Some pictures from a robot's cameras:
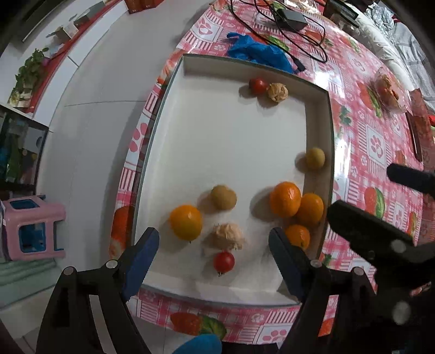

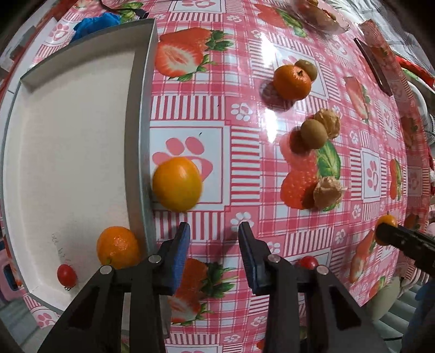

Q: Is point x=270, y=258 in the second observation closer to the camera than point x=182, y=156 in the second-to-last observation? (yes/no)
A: yes
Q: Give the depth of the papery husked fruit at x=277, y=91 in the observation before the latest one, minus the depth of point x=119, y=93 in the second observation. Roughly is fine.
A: 6 cm
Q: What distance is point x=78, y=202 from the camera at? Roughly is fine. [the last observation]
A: 11 cm
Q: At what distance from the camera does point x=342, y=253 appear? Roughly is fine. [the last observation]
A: 14 cm
